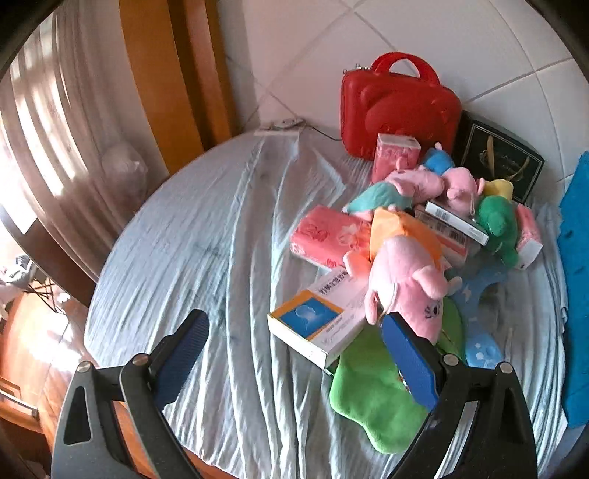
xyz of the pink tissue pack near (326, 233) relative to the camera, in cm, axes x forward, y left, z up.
31.0, -4.5, 2.1
